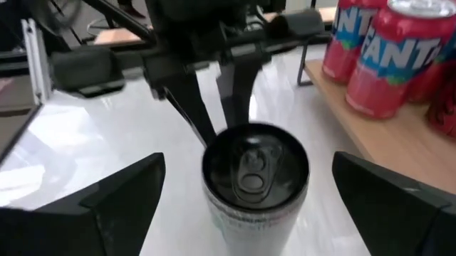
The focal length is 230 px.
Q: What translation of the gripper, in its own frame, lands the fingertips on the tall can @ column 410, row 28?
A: 14.8 cm right, 6.7 cm up, 12.0 cm forward
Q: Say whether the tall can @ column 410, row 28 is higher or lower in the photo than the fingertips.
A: higher
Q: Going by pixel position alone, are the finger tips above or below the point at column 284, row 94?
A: below
